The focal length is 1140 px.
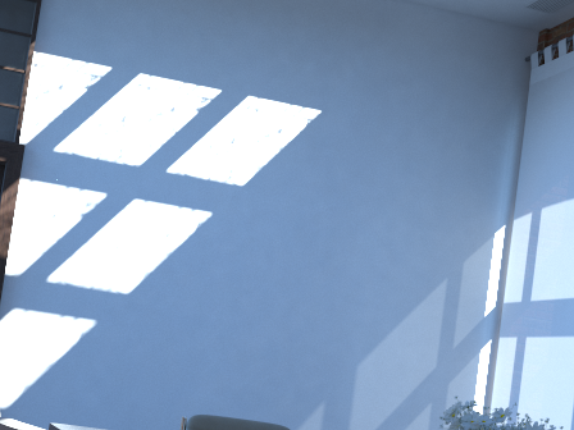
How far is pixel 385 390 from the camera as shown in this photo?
802cm

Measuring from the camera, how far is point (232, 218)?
308 inches

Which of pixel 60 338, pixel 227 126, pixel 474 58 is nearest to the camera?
pixel 60 338

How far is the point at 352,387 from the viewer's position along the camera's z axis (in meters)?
7.95

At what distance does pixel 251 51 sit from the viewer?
7987 millimetres

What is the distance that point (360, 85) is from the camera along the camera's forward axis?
8213 millimetres

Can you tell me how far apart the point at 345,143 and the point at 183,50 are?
1.31 meters

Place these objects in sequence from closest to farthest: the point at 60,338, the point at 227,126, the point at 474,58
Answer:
the point at 60,338
the point at 227,126
the point at 474,58

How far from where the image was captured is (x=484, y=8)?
8.36 metres

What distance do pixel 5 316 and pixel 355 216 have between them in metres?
2.54

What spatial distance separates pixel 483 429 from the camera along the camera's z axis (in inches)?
114

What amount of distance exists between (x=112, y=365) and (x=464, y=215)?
2789mm

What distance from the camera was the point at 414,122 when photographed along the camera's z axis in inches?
327

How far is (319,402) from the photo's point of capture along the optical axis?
25.8 feet

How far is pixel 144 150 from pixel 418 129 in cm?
202

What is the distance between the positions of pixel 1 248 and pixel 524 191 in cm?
371

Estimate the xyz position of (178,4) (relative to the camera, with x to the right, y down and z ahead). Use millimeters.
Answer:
(-746, -1440, 7866)

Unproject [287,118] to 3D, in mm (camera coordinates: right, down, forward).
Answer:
(1, -672, 8019)

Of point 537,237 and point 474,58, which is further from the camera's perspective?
point 474,58

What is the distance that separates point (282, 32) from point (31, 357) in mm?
2856

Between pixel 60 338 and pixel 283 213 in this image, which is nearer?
pixel 60 338

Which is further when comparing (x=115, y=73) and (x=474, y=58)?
(x=474, y=58)

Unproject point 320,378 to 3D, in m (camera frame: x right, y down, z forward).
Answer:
(0.24, 1.14, 7.88)
